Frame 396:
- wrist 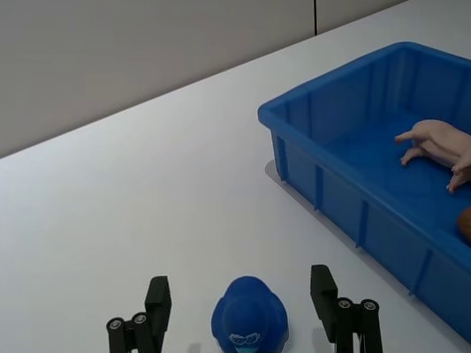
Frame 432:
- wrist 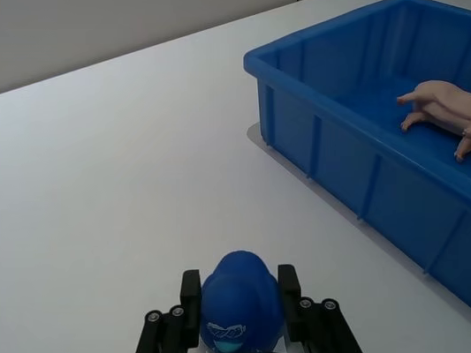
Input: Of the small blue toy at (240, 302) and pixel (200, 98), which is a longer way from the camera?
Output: pixel (200, 98)
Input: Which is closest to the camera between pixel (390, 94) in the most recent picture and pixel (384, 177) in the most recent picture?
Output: pixel (384, 177) in the most recent picture
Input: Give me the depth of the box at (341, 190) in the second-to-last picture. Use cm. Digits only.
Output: 24.1
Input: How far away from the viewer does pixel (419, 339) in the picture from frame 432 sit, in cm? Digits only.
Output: 17.0
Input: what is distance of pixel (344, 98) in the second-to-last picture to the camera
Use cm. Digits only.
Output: 32.6
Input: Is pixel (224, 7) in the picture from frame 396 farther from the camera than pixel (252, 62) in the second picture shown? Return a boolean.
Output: True
